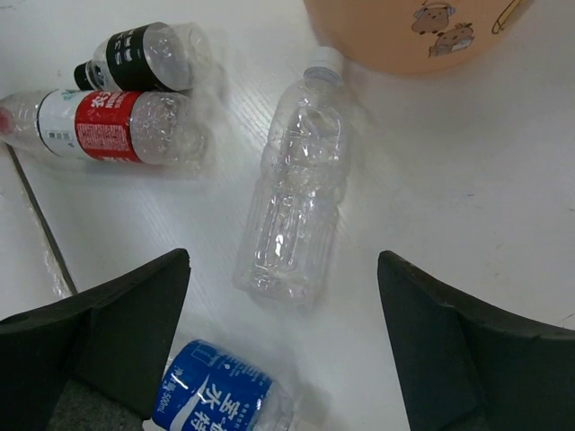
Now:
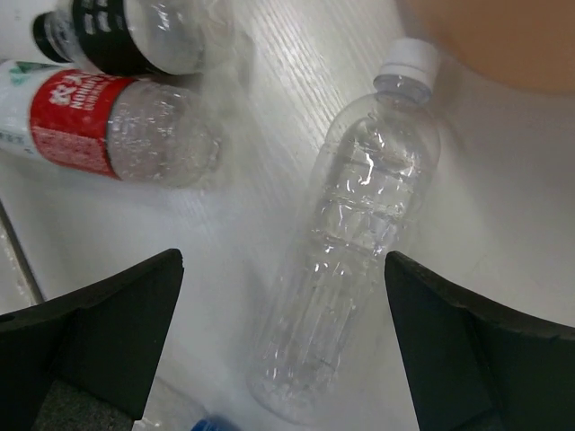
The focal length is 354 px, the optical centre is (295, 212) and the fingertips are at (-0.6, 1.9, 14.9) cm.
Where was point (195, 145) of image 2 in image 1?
[189, 133]
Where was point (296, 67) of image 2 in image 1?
[256, 82]
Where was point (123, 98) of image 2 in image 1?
[140, 99]
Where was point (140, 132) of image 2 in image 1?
[152, 118]
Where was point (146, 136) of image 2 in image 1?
[156, 120]
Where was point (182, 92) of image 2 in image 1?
[179, 95]
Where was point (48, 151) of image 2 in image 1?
[86, 141]
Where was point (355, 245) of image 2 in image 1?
[306, 190]
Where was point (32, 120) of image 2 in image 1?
[77, 120]
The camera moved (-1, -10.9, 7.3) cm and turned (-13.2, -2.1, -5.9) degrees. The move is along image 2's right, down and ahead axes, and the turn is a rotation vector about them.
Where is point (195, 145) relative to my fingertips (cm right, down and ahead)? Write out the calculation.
Same point in image 1: (189, 133)
Lens distortion: small
With the camera's turn undone = (189, 133) rotated by (13.2, 2.1, 5.9) degrees = (208, 31)
Shift in y = 31 - 145 = -114 px
Pixels from centre = 31 - 212 = -181 px
Depth = (focal length * move down - pixels from centre * move ahead) / shift = (354 * (-10.9) - (-181) * 7.3) / (-114) = (-3858.6 - (-1321.3)) / (-114) = -2537.3 / (-114) = 22.3 cm
Right of the camera = (x - centre x) * depth / focal length = (195 - 295) * 22.3 / 354 = -6.3 cm
Down from the camera = (y - centre y) * depth / focal length = (145 - 212) * 22.3 / 354 = -4.2 cm
Offset = (right, down, depth) - fingertips = (-6.3, -4.2, 22.3) - (-0.6, 1.9, 14.9) = (-5.7, -6.1, 7.4) cm
Would the fingertips close on that exact spot? no
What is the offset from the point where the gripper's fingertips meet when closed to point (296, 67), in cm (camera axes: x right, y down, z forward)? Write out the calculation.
Same point in image 1: (256, 82)
Lens distortion: small
With the camera's turn undone = (256, 82) rotated by (13.2, 2.1, 5.9) degrees = (285, -24)
Shift in y = -24 - 67 = -91 px
Pixels from centre = -24 - 212 = -236 px
Depth = (focal length * move down - pixels from centre * move ahead) / shift = (354 * (-10.9) - (-236) * 7.3) / (-91) = (-3858.6 - (-1722.8)) / (-91) = -2135.8 / (-91) = 23.5 cm
Right of the camera = (x - centre x) * depth / focal length = (296 - 295) * 23.5 / 354 = 0.1 cm
Down from the camera = (y - centre y) * depth / focal length = (67 - 212) * 23.5 / 354 = -9.6 cm
Offset = (right, down, depth) - fingertips = (0.1, -9.6, 23.5) - (-0.6, 1.9, 14.9) = (0.7, -11.5, 8.6) cm
Would the fingertips close on that exact spot? no
